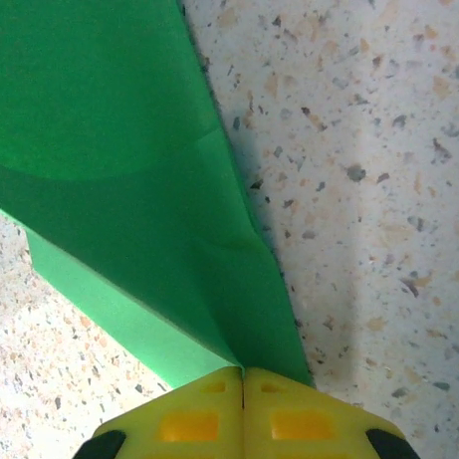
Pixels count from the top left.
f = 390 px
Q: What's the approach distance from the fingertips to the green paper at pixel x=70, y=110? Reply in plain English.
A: Measured along the approach axis, the fingertips are short of the green paper at pixel x=70, y=110 by 41 mm.
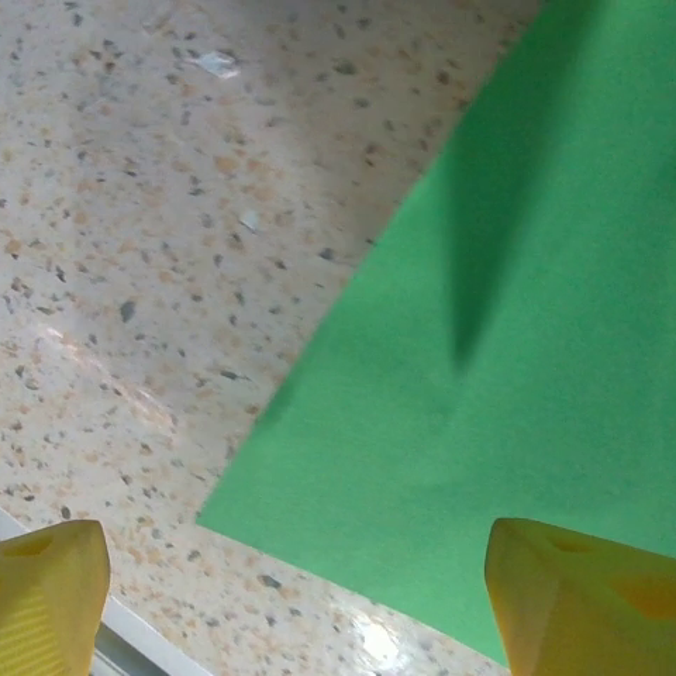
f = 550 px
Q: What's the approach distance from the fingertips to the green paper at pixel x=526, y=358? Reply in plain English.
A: Measured along the approach axis, the fingertips are short of the green paper at pixel x=526, y=358 by 36 mm.
